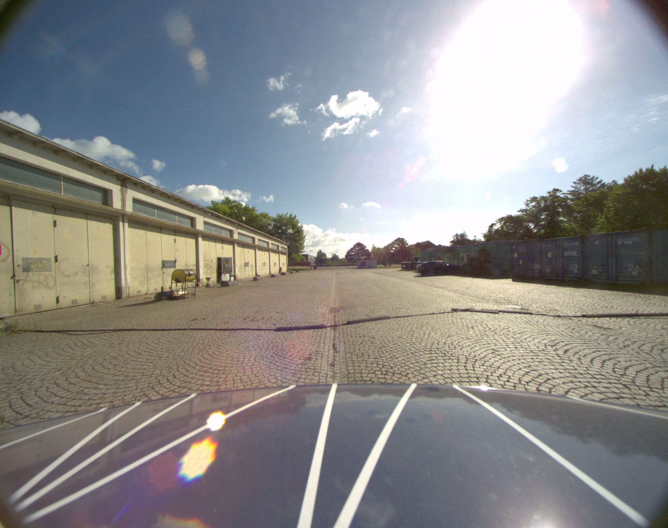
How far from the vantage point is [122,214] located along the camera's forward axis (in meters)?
10.3

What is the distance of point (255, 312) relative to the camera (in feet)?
27.7

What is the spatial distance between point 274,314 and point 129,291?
811 centimetres

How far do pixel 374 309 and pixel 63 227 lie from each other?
11.5 m

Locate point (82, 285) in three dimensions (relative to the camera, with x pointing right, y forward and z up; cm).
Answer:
(-969, 900, -72)

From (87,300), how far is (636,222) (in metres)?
51.3

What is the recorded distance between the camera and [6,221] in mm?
6970

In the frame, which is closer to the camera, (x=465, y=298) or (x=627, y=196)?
(x=465, y=298)

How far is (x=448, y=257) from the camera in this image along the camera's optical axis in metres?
27.8

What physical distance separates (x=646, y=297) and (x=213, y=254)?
76.9ft

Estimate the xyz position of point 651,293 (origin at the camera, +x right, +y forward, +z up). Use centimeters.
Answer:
(1274, 944, -109)

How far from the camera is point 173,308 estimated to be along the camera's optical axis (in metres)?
8.96

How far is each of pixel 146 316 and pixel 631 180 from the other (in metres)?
52.3

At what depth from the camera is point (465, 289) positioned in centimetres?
1330

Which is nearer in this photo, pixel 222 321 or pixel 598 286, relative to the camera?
pixel 222 321

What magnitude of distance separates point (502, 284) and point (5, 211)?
21564 mm

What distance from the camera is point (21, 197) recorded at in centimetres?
719

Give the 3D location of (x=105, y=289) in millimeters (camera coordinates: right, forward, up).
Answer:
(-9689, 9900, -959)

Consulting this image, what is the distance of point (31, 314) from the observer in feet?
24.5

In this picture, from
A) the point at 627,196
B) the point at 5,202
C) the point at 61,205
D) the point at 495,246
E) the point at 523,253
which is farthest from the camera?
the point at 627,196

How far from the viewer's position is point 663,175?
28.5 meters

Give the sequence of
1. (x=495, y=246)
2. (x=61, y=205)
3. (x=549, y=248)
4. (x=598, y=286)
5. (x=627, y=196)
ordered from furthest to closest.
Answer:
(x=627, y=196) > (x=495, y=246) > (x=549, y=248) > (x=598, y=286) > (x=61, y=205)

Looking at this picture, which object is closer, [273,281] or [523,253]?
[523,253]
